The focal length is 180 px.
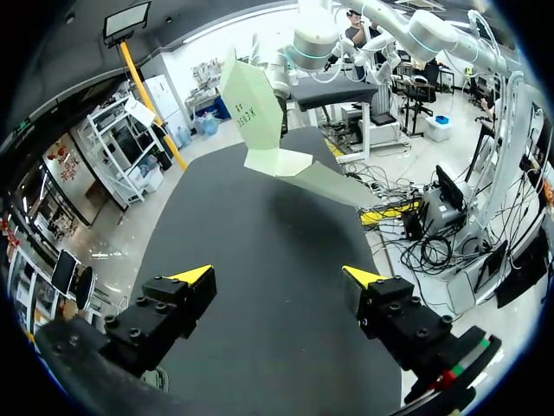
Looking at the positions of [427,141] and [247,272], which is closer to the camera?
[247,272]

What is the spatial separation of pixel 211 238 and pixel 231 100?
1.159 ft

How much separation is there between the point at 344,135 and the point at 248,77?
2.031m

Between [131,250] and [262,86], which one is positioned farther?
[131,250]

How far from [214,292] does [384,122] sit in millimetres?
2004

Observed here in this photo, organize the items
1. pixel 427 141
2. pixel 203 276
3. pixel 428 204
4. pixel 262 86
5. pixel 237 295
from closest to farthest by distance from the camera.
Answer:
pixel 203 276 < pixel 262 86 < pixel 237 295 < pixel 428 204 < pixel 427 141

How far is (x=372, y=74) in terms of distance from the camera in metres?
1.368

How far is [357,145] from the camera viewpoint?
5.776 feet

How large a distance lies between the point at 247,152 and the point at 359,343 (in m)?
0.762

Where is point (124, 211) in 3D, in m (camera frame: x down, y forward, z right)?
(0.146, 2.539, -2.915)

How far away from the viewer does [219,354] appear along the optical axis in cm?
25.1

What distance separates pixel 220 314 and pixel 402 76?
2.500 meters

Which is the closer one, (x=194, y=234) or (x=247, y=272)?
(x=247, y=272)

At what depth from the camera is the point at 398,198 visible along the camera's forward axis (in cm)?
125.0

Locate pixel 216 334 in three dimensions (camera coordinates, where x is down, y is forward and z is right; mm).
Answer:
(265, 283, -125)

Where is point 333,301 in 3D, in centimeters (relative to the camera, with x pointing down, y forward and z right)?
(17.6, 28.5, 9.9)

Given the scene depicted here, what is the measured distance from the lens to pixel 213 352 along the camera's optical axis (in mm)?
256

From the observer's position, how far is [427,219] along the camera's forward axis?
86.0cm

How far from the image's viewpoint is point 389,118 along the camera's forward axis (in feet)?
5.000

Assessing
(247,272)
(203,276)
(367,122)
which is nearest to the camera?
(203,276)

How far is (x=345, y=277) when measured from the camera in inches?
4.06

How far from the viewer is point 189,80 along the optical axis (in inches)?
147.88

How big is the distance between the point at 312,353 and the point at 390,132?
201.6 cm
